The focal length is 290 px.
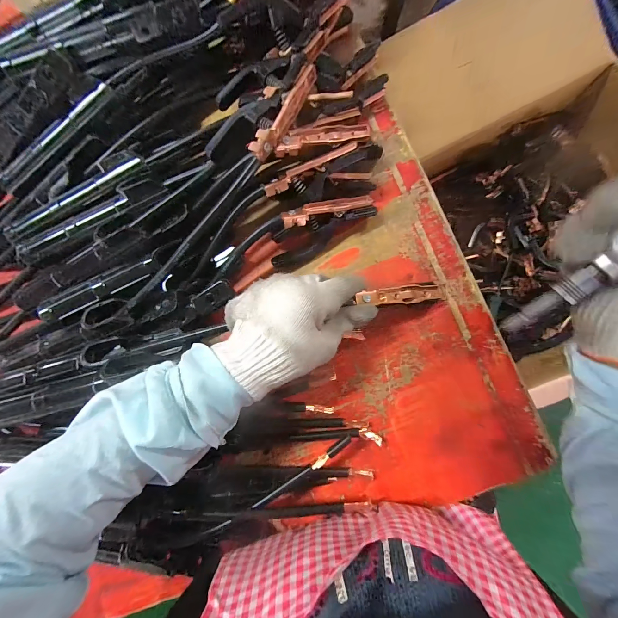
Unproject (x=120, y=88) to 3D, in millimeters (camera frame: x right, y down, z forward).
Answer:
(-188, -220, 287)

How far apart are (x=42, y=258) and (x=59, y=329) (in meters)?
0.07

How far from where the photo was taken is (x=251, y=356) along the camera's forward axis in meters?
0.22

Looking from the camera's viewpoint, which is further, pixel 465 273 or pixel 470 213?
pixel 470 213

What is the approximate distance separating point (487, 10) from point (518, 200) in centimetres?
26.8

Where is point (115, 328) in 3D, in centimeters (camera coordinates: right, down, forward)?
(-18.1, 1.8, 27.0)

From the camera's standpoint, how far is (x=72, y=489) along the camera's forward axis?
18.0 centimetres

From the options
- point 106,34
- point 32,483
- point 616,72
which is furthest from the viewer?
point 616,72

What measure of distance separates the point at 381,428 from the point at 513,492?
11.96 inches

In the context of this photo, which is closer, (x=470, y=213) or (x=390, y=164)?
(x=390, y=164)

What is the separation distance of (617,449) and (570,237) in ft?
0.52

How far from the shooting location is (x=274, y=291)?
22.2 cm

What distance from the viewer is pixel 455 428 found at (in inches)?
11.41

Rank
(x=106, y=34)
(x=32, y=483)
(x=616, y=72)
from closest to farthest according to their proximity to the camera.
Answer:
(x=32, y=483) < (x=106, y=34) < (x=616, y=72)

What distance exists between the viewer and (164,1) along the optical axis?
27.6 cm

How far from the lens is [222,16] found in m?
0.27

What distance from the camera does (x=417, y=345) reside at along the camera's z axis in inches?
11.81

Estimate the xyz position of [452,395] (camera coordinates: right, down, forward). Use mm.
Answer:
(146, 88, 293)

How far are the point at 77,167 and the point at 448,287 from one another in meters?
0.40

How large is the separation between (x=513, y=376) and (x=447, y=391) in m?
0.07

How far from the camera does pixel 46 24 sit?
0.27m

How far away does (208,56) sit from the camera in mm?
321

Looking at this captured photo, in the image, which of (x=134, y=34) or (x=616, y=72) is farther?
(x=616, y=72)
